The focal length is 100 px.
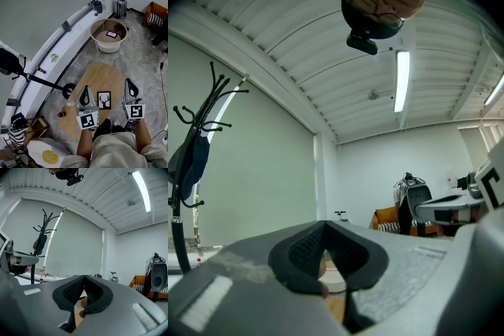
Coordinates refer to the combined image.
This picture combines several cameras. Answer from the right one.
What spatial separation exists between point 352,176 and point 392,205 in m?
1.287

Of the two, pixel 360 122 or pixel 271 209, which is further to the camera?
pixel 360 122

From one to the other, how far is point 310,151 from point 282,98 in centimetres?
111.5

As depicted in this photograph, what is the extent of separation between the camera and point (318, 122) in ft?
6.623

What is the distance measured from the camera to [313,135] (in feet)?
7.348

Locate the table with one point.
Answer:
(336,307)

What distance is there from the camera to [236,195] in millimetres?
605

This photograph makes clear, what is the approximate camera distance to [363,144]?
2.912 meters

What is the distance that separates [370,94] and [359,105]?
0.623 meters

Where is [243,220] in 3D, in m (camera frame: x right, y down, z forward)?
(-0.839, 0.488, 0.614)

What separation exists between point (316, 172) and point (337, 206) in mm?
940

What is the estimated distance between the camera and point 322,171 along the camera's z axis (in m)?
1.983

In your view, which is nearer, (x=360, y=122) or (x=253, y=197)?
(x=253, y=197)

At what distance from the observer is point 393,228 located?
1.642 meters

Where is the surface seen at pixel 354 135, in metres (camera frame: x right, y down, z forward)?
(0.569, -0.969, 2.897)

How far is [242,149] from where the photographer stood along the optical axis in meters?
0.740

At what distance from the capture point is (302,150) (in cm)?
172.4
